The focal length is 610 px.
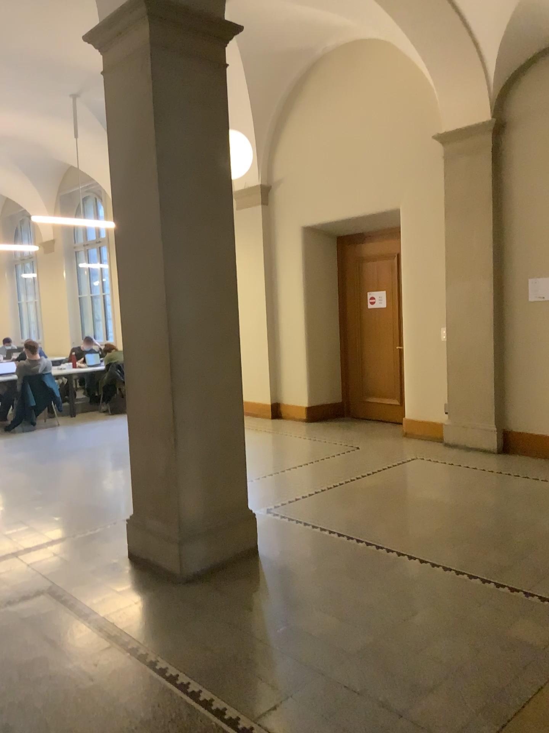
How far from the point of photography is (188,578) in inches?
142

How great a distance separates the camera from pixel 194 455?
366 centimetres

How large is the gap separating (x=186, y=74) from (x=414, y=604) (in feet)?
10.5

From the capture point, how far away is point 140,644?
2.96 m

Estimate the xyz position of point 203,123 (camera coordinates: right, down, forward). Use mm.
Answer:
(-414, -1385, 3605)

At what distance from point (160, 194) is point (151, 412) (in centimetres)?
127

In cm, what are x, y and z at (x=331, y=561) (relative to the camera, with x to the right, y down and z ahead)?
(36, 126, 382)

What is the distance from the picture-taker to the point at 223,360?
3.75 m

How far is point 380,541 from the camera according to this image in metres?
4.10

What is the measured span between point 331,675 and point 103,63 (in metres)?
3.59

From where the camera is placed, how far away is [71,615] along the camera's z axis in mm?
3297

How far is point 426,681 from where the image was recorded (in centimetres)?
255

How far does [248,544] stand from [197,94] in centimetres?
277

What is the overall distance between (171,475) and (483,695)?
1.98 metres

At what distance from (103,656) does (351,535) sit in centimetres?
191

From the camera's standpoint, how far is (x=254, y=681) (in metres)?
2.60

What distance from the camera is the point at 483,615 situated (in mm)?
3059

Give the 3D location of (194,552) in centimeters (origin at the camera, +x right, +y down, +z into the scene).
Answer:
(-47, 115, 362)
